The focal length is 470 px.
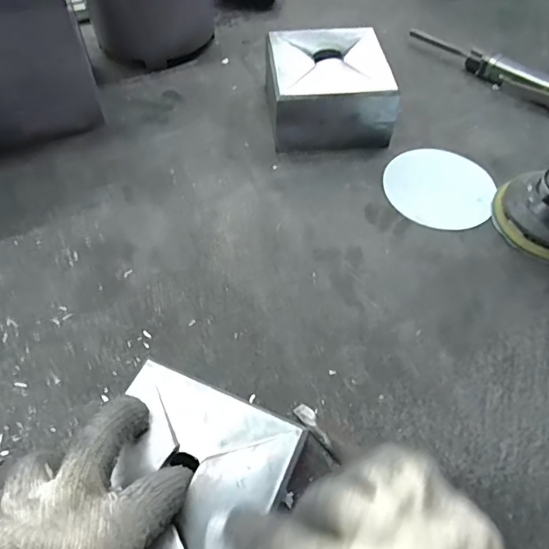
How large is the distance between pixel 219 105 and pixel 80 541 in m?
0.49

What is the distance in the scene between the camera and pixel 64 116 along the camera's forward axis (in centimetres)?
52.7

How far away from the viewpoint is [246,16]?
711 mm

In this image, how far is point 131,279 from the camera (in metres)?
0.43

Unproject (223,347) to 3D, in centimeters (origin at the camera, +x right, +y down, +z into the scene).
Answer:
(-4.2, 6.0, 39.0)

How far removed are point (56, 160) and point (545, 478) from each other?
21.51 inches

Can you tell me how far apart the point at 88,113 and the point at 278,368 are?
1.212 ft

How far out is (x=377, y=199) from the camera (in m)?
0.49

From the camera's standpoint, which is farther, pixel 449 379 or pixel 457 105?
pixel 457 105

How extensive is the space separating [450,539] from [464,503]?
3.9cm

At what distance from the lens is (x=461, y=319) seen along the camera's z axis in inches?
16.05

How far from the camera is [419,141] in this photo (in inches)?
21.40

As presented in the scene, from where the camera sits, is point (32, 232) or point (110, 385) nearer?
point (110, 385)

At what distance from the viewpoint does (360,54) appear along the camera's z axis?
526 millimetres

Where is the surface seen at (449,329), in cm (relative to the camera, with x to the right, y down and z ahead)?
(14.9, 4.7, 40.3)

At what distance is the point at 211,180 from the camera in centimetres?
50.4

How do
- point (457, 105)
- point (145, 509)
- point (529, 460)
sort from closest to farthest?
1. point (145, 509)
2. point (529, 460)
3. point (457, 105)

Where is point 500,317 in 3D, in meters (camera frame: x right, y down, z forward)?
(0.195, 0.037, 0.409)

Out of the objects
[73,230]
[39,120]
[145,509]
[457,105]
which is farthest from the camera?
[457,105]

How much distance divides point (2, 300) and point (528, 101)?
630 millimetres

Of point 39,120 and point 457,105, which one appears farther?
point 457,105

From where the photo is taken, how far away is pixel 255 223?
0.47m

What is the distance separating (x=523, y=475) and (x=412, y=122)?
395mm
